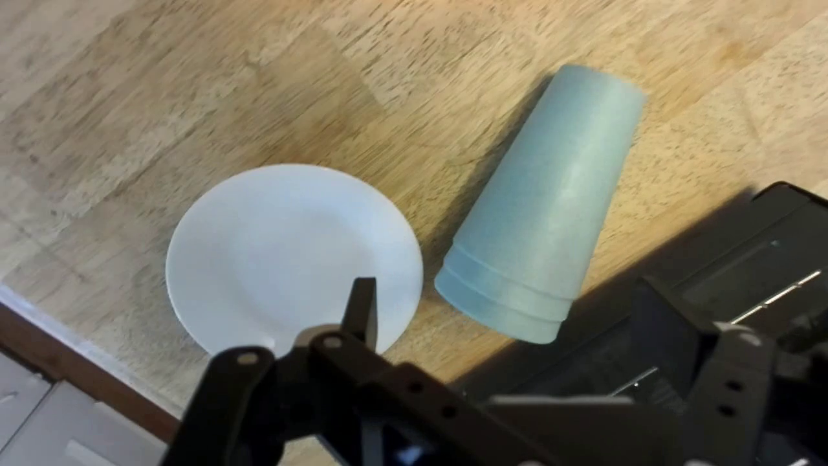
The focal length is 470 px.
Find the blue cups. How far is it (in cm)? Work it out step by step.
Position in the image: (543, 201)
Opposite edges: (488, 327), (603, 73)
Size in the image = sqrt((603 - 488)^2 + (327 - 73)^2) = 279 px
Real size: about 15.8 cm
Depth = focal length * real size / size in the image = 470 * 15.8 / 279 = 26.6 cm
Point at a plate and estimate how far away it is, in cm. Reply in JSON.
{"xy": [295, 252], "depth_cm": 32.9}
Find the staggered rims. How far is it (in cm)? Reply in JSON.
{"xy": [502, 298], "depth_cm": 27.5}
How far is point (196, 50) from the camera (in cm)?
27.3
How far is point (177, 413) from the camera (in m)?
0.38
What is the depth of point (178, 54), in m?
0.27
